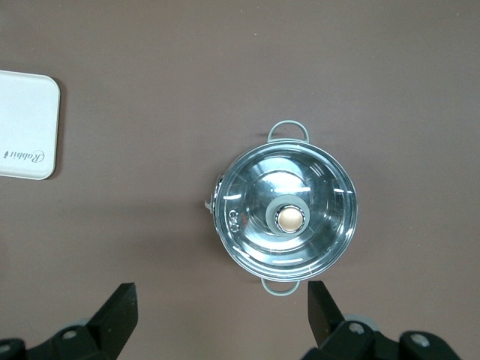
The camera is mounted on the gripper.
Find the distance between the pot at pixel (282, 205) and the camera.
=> 45.9 cm.
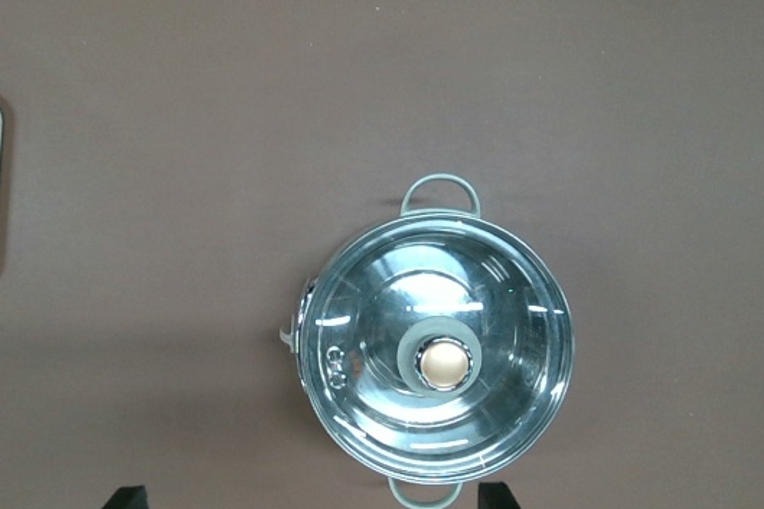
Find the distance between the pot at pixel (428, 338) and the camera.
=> 45.9 cm.
